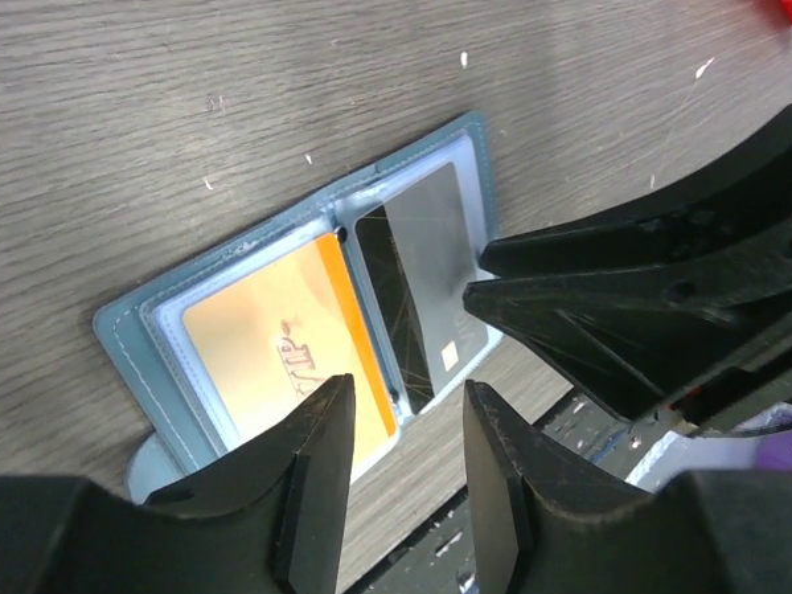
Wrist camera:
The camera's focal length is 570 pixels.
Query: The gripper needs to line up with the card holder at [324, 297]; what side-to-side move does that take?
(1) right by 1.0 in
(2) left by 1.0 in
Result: (2) left by 1.0 in
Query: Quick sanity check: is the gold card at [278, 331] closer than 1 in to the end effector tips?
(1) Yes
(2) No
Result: (2) No
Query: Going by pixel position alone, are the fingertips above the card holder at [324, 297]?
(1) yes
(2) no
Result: (2) no
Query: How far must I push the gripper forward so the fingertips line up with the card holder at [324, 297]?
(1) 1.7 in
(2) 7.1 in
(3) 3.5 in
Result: (1) 1.7 in
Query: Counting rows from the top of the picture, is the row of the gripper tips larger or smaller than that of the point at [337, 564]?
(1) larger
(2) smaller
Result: (2) smaller
